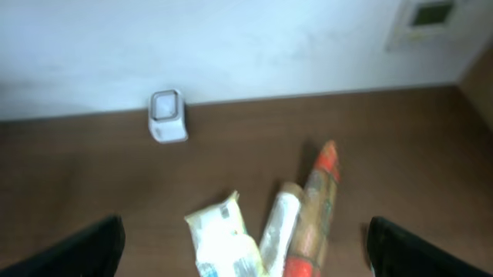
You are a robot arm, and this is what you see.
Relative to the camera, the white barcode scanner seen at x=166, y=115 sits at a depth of 67.5 centimetres.
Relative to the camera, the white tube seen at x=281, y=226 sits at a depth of 47.7 centimetres.
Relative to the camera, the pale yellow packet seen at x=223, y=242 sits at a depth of 46.0 centimetres.
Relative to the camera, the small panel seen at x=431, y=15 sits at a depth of 54.5 centimetres.
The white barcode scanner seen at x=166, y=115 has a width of 9.7 centimetres.
